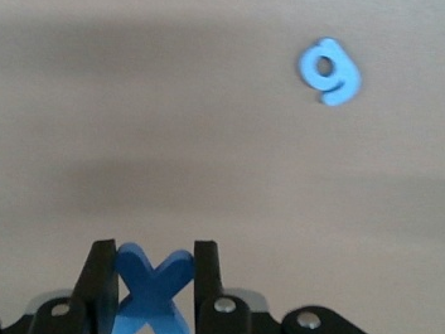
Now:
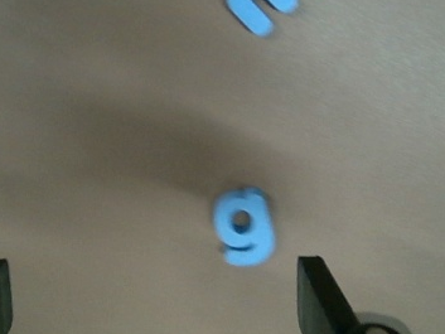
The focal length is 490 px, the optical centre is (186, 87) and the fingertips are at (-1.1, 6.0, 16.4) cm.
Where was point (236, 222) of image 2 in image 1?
[321, 68]
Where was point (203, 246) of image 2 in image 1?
[302, 101]
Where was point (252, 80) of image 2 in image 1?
out of view
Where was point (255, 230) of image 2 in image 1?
[338, 69]
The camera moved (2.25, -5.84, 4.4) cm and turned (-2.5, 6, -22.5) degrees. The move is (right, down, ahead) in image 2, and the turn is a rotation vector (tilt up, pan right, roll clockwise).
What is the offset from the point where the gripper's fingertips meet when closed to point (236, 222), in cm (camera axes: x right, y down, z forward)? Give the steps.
Match in image 1: (321, 68)
Lens distortion: small
Without the rotation = (321, 68) rotated by (2.5, -6, 22.5) degrees = (270, 90)
Shift in y = 90 − 222 = -132 px
Pixels from centre = 90 − 87 = 3 px
Depth = (focal length × move down − pixels from centre × move ahead) / shift = (490 × (-5.84) − 3 × 4.4) / (-132) = (-2861.6 − 13.2) / (-132) = -2874.8 / (-132) = 21.8 cm
Right of the camera = (x − centre x) × depth / focal length = (236 − 186) × 21.8 / 490 = 2.2 cm
Down from the camera = (y − centre y) × depth / focal length = (222 − 87) × 21.8 / 490 = 6.0 cm
Offset = (right, down, depth) − fingertips = (2.2, 6.0, 21.8) − (-1.1, 6.0, 16.4) = (3.3, 0.0, 5.4) cm
Between the fingers? no
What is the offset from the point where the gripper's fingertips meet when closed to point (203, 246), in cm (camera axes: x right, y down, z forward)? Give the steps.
Match in image 1: (302, 101)
Lens distortion: small
Without the rotation = (302, 101) rotated by (2.5, -6, 22.5) degrees = (240, 113)
Shift in y = 113 − 246 = -133 px
Pixels from centre = 113 − 87 = 26 px
Depth = (focal length × move down − pixels from centre × move ahead) / shift = (490 × (-5.84) − 26 × 4.4) / (-133) = (-2861.6 − 114.4) / (-133) = -2976 / (-133) = 22.4 cm
Right of the camera = (x − centre x) × depth / focal length = (203 − 186) × 22.4 / 490 = 0.8 cm
Down from the camera = (y − centre y) × depth / focal length = (246 − 87) × 22.4 / 490 = 7.3 cm
Offset = (right, down, depth) − fingertips = (0.8, 7.3, 22.4) − (-1.1, 6.0, 16.4) = (1.9, 1.3, 6.0) cm
Between the fingers? no
